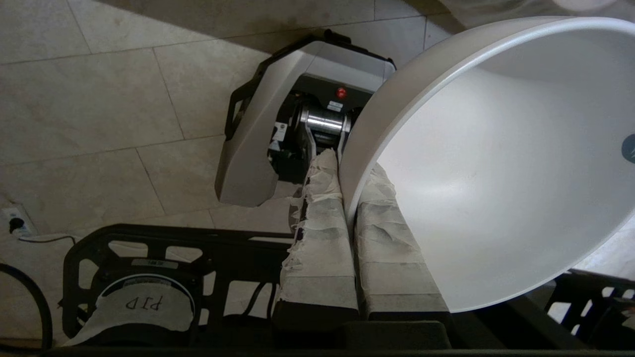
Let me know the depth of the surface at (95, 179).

1224 mm

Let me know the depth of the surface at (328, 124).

997 mm

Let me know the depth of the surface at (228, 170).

1011 mm

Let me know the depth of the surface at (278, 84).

890 mm

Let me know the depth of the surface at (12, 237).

1313 mm

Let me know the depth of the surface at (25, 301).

1515 mm

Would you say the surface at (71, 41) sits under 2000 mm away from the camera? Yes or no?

Yes

